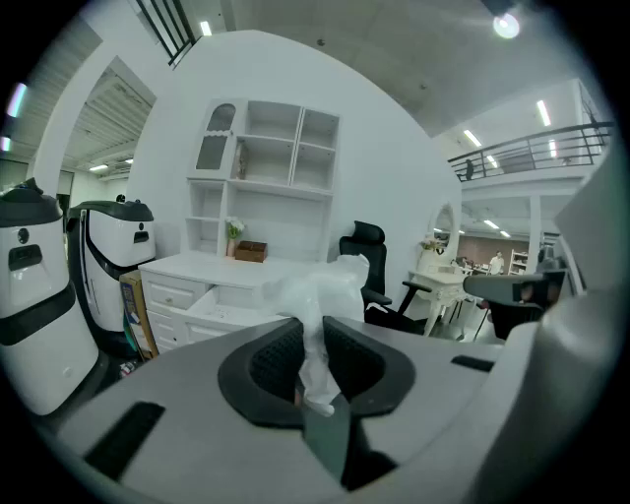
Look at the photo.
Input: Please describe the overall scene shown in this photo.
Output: The photo shows a wide, fisheye view of a bright indoor space with white walls and an upper level with a railing on the right. A gripper in the foreground holds a crumpled white material in front of a white desk with shelves, and a black office chair stands nearby. Large white and black machines stand on the left, and a further room with furniture is visible on the right.
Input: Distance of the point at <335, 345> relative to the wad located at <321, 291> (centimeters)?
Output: 4.0 centimetres
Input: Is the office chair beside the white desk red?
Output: No, it is black.
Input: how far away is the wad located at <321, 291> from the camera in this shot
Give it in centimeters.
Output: 11.3 centimetres
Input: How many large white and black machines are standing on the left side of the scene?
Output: Two machines.
